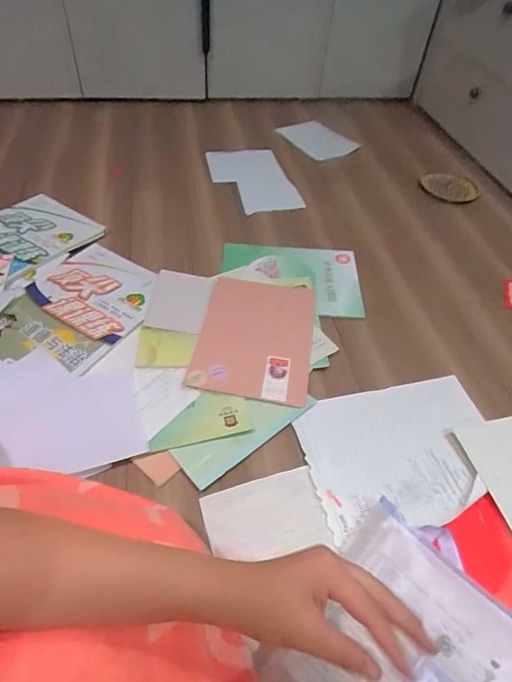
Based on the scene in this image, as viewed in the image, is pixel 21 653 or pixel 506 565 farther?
pixel 506 565

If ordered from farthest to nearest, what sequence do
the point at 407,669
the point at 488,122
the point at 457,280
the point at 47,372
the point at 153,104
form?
the point at 153,104 > the point at 488,122 > the point at 457,280 > the point at 47,372 > the point at 407,669

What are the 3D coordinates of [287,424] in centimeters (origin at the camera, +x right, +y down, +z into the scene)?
(4.3, 11.7, 61.7)

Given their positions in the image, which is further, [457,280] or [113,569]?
[457,280]

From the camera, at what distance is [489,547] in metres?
0.525

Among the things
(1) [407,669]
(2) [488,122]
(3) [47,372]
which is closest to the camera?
(1) [407,669]

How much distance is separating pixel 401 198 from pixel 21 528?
1117 mm

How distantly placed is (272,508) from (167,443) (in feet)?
0.520

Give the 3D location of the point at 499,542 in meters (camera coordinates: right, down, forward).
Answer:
(0.293, 0.243, 0.530)

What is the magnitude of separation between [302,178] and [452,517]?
0.925m

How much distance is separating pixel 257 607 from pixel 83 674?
0.139 meters

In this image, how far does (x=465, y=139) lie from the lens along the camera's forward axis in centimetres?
122.9

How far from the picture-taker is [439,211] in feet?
3.720

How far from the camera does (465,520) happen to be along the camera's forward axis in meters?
0.545

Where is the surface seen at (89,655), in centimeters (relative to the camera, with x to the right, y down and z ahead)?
(-12.1, 22.9, 32.0)

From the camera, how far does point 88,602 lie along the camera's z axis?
0.984 feet

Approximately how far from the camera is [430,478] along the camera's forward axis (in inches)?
23.03

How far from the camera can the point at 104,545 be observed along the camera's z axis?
0.310m

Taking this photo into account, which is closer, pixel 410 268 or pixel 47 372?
pixel 47 372

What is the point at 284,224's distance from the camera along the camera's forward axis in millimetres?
1210

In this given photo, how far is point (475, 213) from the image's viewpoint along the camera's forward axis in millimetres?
1083

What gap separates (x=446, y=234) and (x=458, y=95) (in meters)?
0.614

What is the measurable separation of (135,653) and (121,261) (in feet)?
2.054
